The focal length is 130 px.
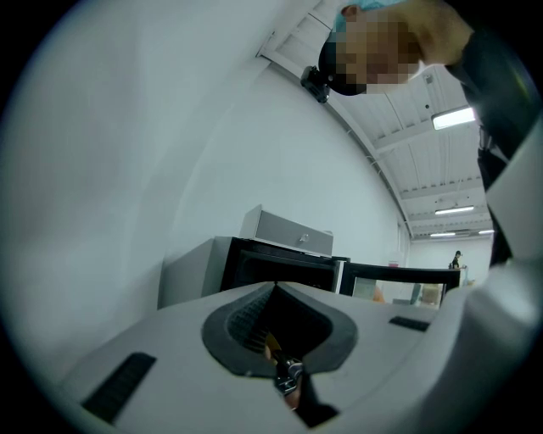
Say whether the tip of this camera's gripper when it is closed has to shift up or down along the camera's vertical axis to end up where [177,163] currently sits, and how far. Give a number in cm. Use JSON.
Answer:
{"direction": "up", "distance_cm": 27.2}

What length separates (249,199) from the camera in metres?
0.63

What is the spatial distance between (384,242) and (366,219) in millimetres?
872

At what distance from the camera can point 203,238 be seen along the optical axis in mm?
497

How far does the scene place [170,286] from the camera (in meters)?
0.40

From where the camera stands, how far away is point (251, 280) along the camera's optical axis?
0.829 feet

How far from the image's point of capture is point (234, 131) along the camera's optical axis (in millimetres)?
619

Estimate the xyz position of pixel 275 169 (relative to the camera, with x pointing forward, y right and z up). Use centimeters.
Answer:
(73.6, 1.9, 28.5)

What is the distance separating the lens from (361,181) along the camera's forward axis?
4.500 feet

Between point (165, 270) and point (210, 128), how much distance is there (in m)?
0.68

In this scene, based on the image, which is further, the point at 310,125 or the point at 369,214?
the point at 369,214

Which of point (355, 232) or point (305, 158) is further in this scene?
point (355, 232)

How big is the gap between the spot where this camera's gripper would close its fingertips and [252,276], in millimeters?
170

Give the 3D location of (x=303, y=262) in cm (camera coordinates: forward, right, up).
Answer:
(31.5, 8.0, -11.8)

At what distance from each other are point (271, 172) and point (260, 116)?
16.74 inches

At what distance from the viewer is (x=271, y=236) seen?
0.27m

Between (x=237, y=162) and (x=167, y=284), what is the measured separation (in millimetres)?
644

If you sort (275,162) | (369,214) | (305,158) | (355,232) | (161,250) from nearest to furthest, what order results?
(161,250)
(275,162)
(305,158)
(355,232)
(369,214)

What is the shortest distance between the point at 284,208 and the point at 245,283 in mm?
547

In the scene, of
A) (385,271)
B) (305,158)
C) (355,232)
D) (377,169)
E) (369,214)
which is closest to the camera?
(385,271)

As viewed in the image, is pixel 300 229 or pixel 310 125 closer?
pixel 300 229

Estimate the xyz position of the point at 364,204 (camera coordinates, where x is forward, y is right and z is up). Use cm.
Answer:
(133.2, 109.9, 14.3)

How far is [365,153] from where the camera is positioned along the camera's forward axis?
5.463ft

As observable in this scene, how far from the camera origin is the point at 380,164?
1.79 m

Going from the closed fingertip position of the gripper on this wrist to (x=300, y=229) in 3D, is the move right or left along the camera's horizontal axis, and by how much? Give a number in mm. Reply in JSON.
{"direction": "right", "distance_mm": 61}

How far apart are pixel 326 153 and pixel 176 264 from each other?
1323mm

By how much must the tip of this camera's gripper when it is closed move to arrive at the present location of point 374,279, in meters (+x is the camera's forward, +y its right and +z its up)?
(0.187, 0.295, -0.132)
